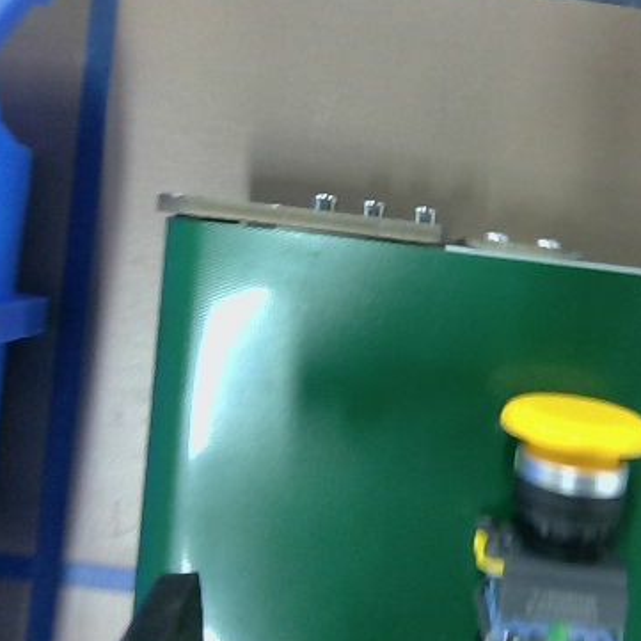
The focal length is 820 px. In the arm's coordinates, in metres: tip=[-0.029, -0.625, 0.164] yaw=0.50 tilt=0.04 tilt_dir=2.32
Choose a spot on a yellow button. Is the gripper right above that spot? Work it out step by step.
Yellow button: at (579, 432)
Where the gripper would land: (441, 466)
Error right in the picture ≈ 0.040 m
Error up in the picture ≈ 0.012 m
Picture right, in the arm's axes = (cos(yaw), sin(yaw)) = (cos(0.50), sin(0.50)) = (0.878, 0.479)
Picture up, in the arm's axes = (-sin(yaw), cos(yaw)) = (-0.479, 0.878)
Move = error right · picture right + error up · picture up = 0.040 · (0.878, 0.479) + 0.012 · (-0.479, 0.878) = (0.029, 0.030) m
Goal = tip + move = (-0.029, -0.625) + (0.029, 0.030) = (0.000, -0.595) m
Length of the move = √(0.029² + 0.030²) = 0.042 m
Lined up (within 0.02 m)? 0.042 ≥ 0.02, so no
